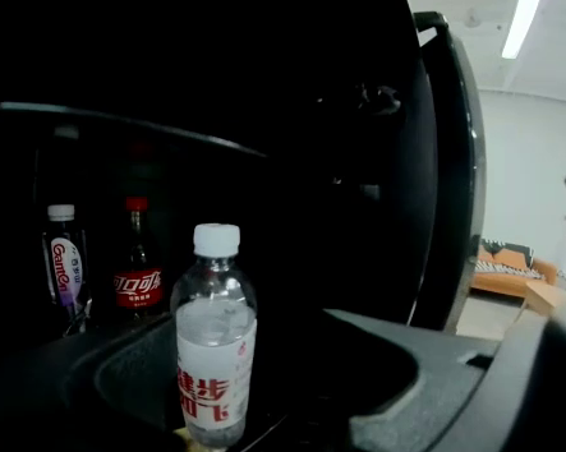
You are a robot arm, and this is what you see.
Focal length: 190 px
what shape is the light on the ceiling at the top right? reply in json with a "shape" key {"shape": "long straight strip"}
Does the dark red-labelled cola bottle @ 136,275 lie farther from the camera than the point at 417,120? (Y/N) Y.
Need depth of the point at 84,291 from the camera. Use cm. No need to be exact. 15 cm.
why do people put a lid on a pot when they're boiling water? a lid traps heat and steam, so the water boils faster and uses less energy.
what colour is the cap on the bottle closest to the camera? the cap on the closest bottle is white.
What's the camera's distance to the point at 212,247, in cm? No need to be exact. 12 cm.
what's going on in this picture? a close-up view into a dark space, like a cabinet or fridge with its door open, showing three drink bottles, with part of a bright room visible on the right.
is the camera less than 8 cm away from the point at 145,301
(Y/N) N.
